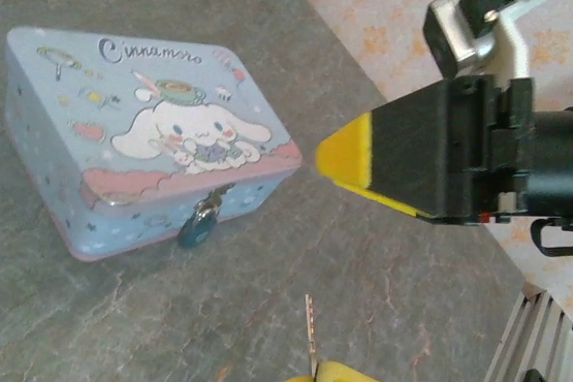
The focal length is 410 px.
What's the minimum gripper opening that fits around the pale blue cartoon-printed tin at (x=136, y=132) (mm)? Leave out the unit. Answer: 185
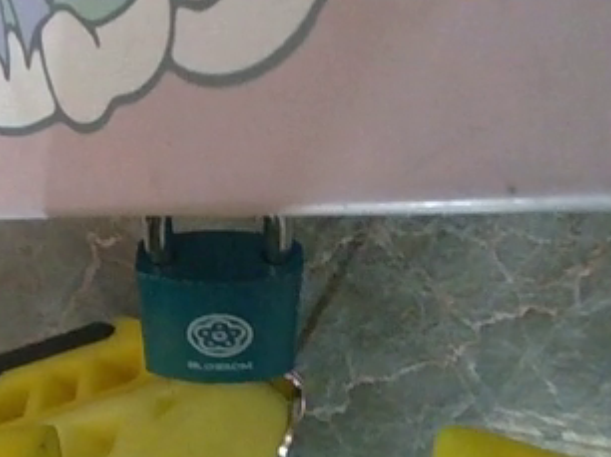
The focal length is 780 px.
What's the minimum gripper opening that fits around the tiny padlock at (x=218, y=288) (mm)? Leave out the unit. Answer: 24
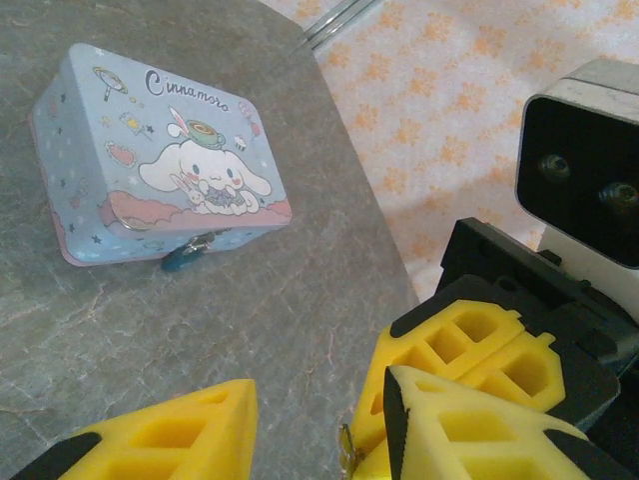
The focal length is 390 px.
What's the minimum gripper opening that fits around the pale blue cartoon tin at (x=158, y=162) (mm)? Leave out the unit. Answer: 184
